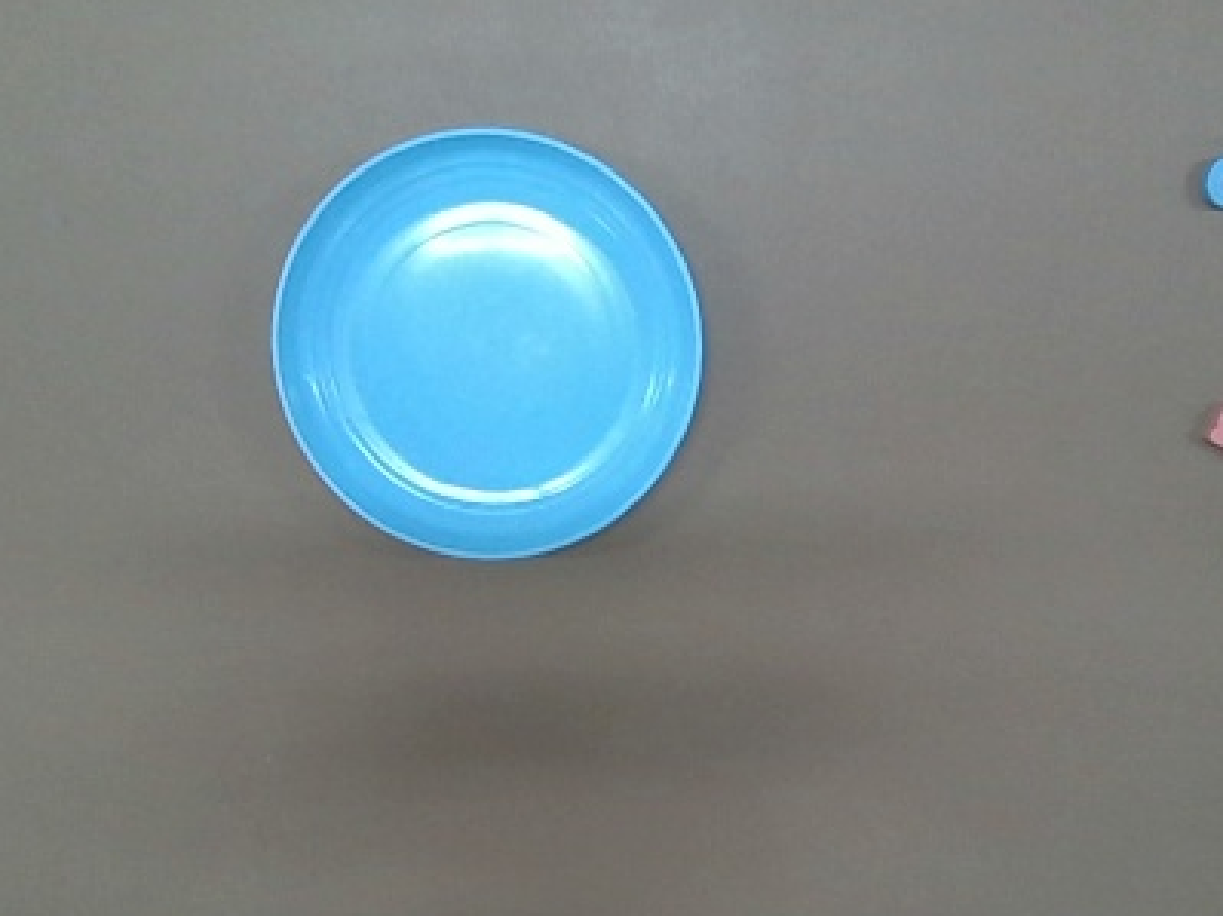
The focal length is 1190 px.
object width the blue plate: 195 millimeters
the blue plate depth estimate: 560 millimeters
